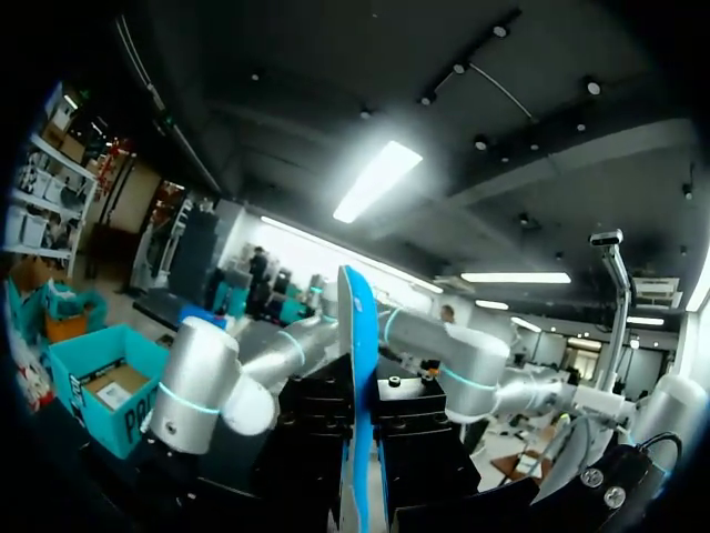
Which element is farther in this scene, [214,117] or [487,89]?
[214,117]

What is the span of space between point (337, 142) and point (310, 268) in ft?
9.63

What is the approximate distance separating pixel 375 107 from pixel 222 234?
1882 millimetres

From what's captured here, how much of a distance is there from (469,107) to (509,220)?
72.80 inches

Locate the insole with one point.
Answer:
(358,368)

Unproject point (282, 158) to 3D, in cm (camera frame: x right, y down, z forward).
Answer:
(-125.9, -183.7, 331.2)

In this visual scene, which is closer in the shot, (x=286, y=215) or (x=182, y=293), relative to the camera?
(x=182, y=293)

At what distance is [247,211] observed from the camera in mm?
4813

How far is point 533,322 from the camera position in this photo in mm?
4593

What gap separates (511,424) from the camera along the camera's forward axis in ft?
8.05

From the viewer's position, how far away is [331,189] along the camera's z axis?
148.02 inches

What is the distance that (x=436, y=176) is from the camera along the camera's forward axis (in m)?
2.57

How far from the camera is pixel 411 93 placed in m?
1.62

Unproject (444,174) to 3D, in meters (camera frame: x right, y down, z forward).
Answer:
(0.988, -1.153, 2.484)

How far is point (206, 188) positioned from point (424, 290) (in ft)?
18.59

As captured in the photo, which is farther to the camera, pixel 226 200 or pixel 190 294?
pixel 226 200

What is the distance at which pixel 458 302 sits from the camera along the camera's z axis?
17.789 feet

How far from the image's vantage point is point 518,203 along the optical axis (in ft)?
7.76
